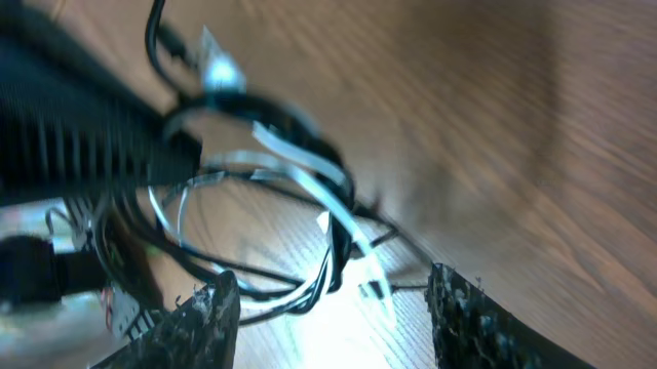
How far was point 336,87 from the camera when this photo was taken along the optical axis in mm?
365

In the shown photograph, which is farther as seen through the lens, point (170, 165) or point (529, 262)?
point (529, 262)

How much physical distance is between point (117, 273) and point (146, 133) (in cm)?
44.1

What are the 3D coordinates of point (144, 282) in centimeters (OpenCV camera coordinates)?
(-26.0, 14.3, 47.5)

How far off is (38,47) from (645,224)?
0.36 metres

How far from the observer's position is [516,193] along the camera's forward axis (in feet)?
0.90

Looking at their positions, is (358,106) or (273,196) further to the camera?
(273,196)

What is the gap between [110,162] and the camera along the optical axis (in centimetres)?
12.1

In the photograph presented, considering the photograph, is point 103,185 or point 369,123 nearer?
point 103,185

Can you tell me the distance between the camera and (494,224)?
0.918 feet

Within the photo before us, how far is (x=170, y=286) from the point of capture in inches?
17.96

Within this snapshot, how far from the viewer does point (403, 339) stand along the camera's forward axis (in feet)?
1.00

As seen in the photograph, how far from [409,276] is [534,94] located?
0.19m

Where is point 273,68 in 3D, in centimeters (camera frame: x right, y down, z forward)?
(-6.4, -14.1, 40.9)

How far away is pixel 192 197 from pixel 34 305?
22.3cm

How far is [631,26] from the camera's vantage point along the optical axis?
0.822ft

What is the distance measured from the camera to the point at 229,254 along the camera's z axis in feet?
1.35
